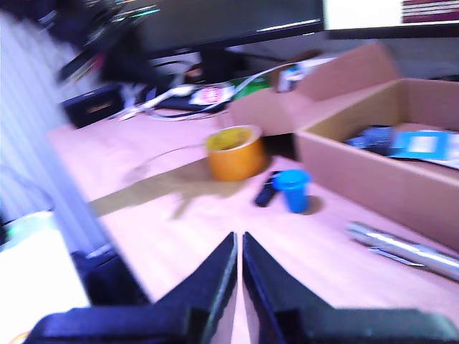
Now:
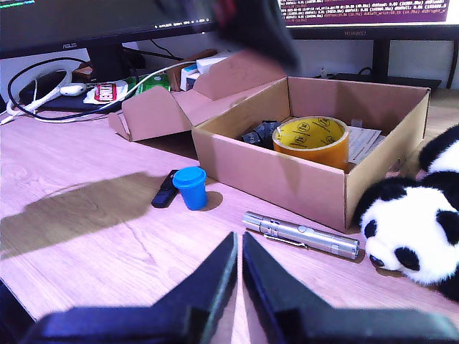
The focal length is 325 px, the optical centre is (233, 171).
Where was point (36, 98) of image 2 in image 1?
[152, 98]
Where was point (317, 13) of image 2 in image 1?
[444, 9]
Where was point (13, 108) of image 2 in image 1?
[135, 105]
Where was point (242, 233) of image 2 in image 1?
[346, 242]
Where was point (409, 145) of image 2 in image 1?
out of view
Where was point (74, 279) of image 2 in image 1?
[183, 264]
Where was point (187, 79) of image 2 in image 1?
[287, 80]
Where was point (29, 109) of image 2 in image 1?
[147, 107]
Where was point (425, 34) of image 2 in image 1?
out of view
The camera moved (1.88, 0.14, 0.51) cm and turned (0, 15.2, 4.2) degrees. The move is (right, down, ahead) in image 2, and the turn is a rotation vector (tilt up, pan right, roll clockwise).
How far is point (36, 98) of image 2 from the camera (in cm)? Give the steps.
In image 1: (152, 98)
Lens distortion: small
Corrected for the turn = (152, 98) rotated by (0, -15.2, -4.2) degrees = (45, 100)
Disparity in x = 45 - 36 = 9 px, too small to triangulate
Estimated depth ≈ 82.7 cm
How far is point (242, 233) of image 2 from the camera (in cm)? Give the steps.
In image 1: (346, 242)
Lens distortion: small
Corrected for the turn = (346, 242) rotated by (0, -15.2, -4.2) degrees = (260, 233)
Disparity in x = 260 - 242 = 18 px
Pixels from centre = 260 - 233 = 27 px
Depth = (focal length × move right - pixels from centre × move ahead) / disparity = (325 × 1.88 - 27 × 0.51) / 18 = (611 - 13.77) / 18 = 597.23 / 18 = 33.2 cm
